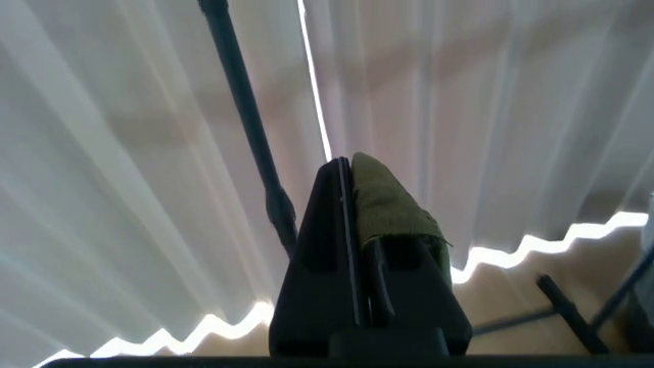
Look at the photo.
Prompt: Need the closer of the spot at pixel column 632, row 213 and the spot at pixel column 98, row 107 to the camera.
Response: the spot at pixel column 98, row 107

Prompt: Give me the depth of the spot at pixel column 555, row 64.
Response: 72.5 centimetres

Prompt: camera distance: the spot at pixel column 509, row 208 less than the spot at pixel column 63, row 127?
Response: no

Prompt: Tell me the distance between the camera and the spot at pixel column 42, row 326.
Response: 100.9 centimetres

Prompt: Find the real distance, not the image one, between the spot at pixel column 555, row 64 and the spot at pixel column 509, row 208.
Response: 45.4 centimetres

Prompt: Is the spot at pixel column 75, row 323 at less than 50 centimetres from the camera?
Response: no

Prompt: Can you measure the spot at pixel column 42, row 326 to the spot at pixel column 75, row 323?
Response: 8.8 centimetres

